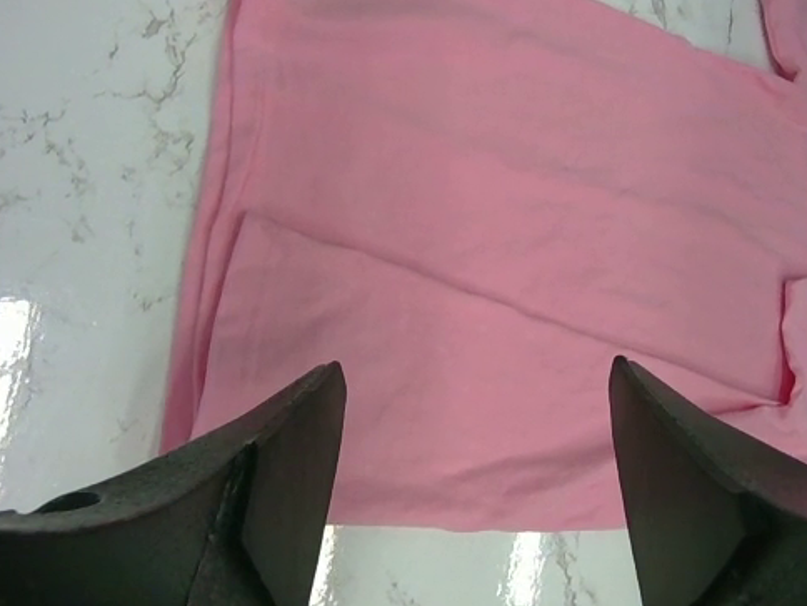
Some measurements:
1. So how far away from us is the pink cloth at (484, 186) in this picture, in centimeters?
37.9 cm
